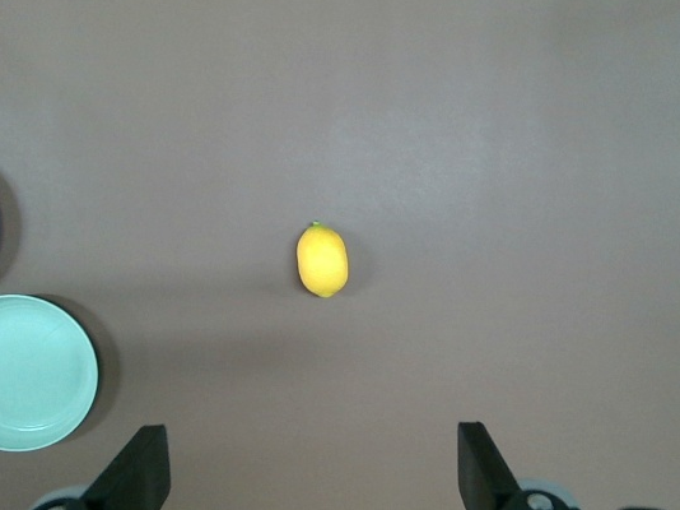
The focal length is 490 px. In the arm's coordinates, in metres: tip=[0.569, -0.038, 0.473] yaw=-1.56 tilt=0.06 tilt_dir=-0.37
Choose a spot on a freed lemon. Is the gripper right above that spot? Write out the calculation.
Freed lemon: at (320, 251)
Where the gripper would land: (326, 281)
Error right in the image ≈ -0.007 m
Error up in the image ≈ 0.034 m
Image right, in the arm's axes = (cos(yaw), sin(yaw)) = (cos(-1.56), sin(-1.56)) = (0.011, -1.000)
Image up, in the arm's axes = (-sin(yaw), cos(yaw)) = (1.000, 0.011)
Move = error right × image right + error up × image up = -0.007 × (0.011, -1.000) + 0.034 × (1.000, 0.011) = (0.034, 0.007) m
New position = tip + move = (0.569, -0.038) + (0.034, 0.007) = (0.603, -0.031) m
Distance to move = √(0.034² + 0.007²) = 0.035 m
Lined up (within 0.02 m)? 0.035 ≥ 0.02, so no
